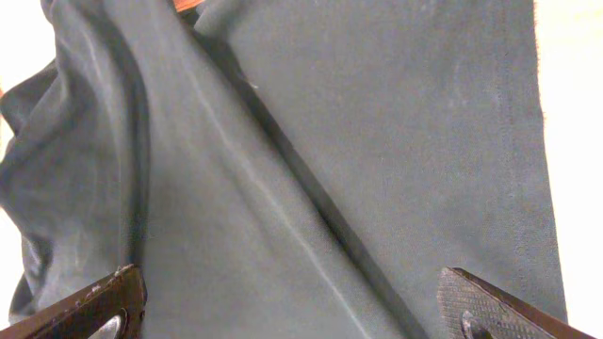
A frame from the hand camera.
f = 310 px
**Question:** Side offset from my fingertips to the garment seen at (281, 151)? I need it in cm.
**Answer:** left by 1.4 cm

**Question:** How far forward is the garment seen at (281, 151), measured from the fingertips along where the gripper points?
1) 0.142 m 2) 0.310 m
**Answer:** 1

